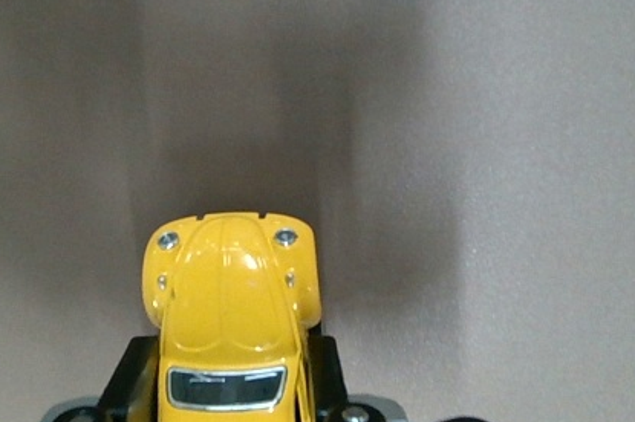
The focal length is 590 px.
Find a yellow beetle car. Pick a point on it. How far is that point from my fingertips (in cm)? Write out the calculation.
Where the fingertips would meet: at (234, 364), depth: about 16.4 cm
Yellow beetle car: at (230, 277), depth: about 13.5 cm
Forward = object depth - fingertip depth = 13.5 - 16.4 = -2.9 cm
Right of the fingertips: about 0.1 cm
Down from the fingertips: about -3.1 cm
Distance = sqrt(forward^2 + right^2 + down^2) = sqrt((-2.9)^2 + 0.1^2 + (-3.1)^2) = 4.2 cm
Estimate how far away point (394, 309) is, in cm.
16.6
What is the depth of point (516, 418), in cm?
16.7
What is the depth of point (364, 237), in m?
0.164
